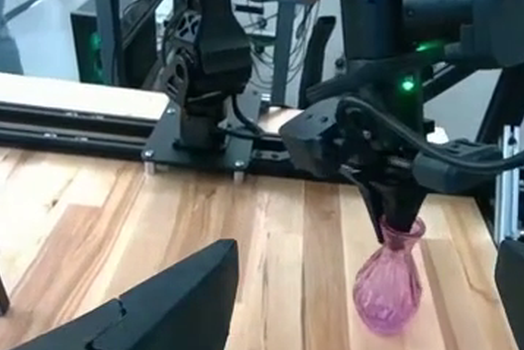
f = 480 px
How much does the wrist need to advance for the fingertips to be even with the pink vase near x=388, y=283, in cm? 25.2 cm more.
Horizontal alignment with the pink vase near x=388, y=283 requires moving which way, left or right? The pink vase near x=388, y=283? right.
